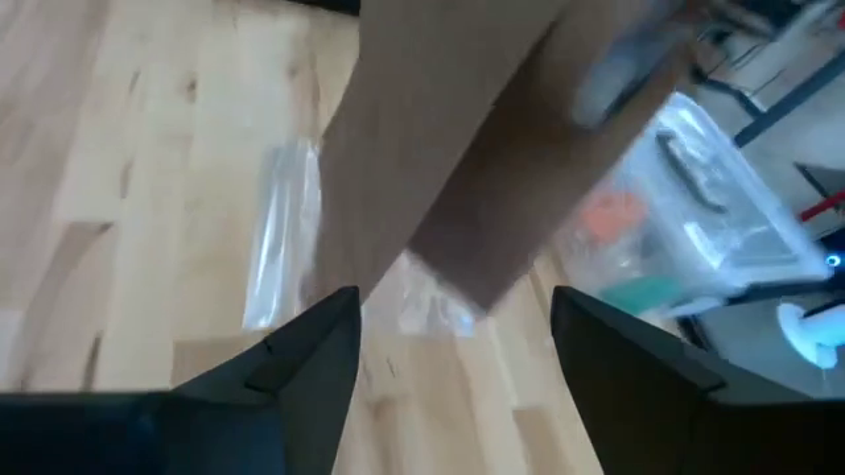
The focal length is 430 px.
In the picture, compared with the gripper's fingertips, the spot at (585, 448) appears lower.
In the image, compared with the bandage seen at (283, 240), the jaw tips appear lower.
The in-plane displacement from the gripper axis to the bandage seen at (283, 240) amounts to 5.3 inches to the left and 3.3 inches down.
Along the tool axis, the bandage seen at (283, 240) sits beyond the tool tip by 10.4 inches.
